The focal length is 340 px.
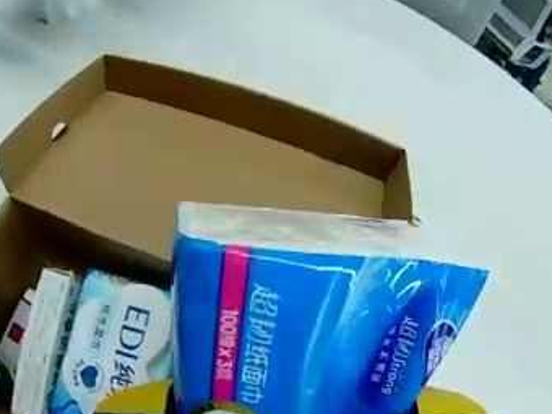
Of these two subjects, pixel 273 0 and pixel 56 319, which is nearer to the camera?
pixel 56 319

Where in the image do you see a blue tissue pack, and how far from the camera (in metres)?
(309, 374), 0.069 metres

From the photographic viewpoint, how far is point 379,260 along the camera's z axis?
69 mm

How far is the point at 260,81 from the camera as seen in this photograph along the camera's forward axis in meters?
0.434

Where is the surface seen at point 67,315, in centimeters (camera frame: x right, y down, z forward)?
(-15.2, 7.6, 20.5)

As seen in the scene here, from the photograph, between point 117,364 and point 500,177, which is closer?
point 117,364

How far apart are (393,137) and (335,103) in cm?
9.0

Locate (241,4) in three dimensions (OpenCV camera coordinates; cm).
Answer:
(-6.2, -36.6, 53.4)

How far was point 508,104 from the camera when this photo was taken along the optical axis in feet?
1.849

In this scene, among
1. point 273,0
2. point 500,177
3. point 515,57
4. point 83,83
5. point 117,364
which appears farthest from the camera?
point 515,57

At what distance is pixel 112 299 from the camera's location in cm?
21.7

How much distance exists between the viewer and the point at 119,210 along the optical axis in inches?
8.77

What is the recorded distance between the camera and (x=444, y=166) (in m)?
0.425

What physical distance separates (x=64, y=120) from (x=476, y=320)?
46.7cm

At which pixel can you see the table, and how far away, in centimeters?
[268, 17], 52.3 centimeters

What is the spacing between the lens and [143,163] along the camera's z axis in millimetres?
254

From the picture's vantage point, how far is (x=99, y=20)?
0.464 m

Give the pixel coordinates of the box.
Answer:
[203, 155]

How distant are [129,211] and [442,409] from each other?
218 mm

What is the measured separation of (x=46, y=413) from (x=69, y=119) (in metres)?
0.241
